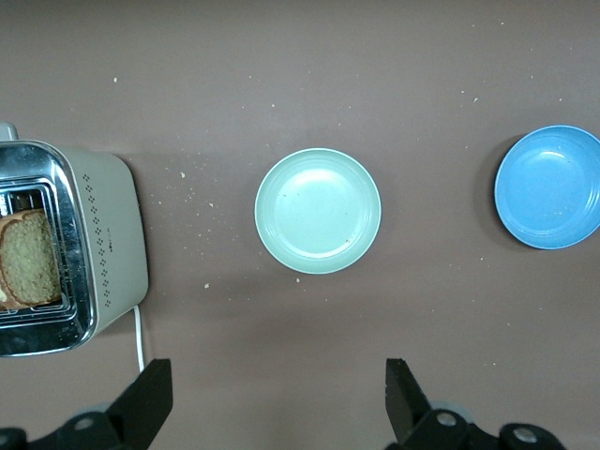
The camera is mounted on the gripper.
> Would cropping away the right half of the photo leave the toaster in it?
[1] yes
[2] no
1
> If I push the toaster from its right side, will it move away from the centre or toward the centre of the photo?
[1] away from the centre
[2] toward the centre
1
